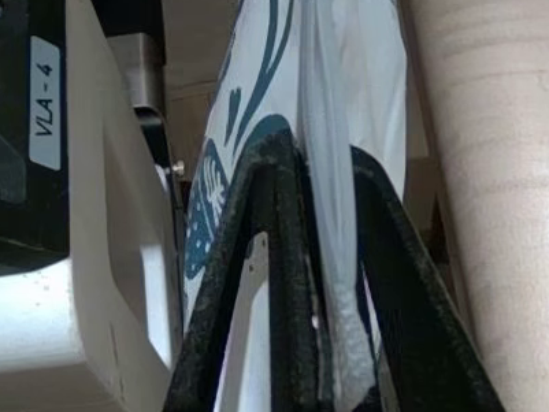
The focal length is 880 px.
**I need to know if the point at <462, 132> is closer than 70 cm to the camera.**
Yes

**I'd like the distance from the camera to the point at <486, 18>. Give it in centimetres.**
40.6 cm

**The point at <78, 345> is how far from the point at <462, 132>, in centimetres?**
22.1 cm

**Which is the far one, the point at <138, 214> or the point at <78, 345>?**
The point at <138, 214>

